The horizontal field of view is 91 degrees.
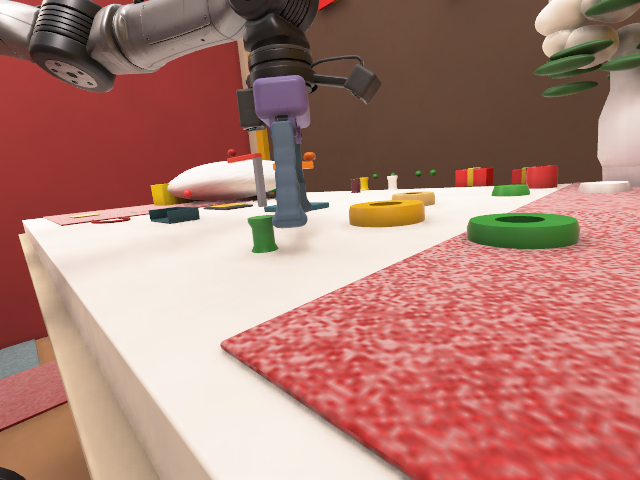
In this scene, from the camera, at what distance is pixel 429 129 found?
60.16 inches

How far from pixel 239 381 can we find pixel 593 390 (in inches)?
4.30

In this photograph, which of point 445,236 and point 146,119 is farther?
point 146,119

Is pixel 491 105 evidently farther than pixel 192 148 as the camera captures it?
No

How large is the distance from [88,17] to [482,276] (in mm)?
550

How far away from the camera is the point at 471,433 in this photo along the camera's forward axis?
79 millimetres

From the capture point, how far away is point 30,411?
1.196 meters

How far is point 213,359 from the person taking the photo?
12.9cm

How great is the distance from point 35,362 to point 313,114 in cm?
201.9

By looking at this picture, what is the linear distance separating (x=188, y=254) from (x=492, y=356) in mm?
302

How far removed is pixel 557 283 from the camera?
6.55 inches

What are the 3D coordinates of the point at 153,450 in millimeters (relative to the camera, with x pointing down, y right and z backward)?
(86, -68, -130)

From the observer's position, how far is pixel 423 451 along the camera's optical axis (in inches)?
2.95

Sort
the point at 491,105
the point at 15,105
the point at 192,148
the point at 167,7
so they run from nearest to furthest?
1. the point at 167,7
2. the point at 491,105
3. the point at 15,105
4. the point at 192,148

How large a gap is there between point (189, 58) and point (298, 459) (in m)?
2.759

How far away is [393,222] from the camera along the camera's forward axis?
0.394m

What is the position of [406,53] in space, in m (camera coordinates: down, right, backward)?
(-0.903, 0.419, -1.534)

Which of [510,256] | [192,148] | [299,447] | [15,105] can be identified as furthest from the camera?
[192,148]

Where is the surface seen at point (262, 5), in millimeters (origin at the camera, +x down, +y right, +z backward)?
(-204, -50, -275)

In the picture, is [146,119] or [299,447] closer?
[299,447]

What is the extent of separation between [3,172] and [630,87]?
2.484 m

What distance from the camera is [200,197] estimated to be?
1.212 meters

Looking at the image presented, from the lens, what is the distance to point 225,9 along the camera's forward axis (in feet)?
1.003
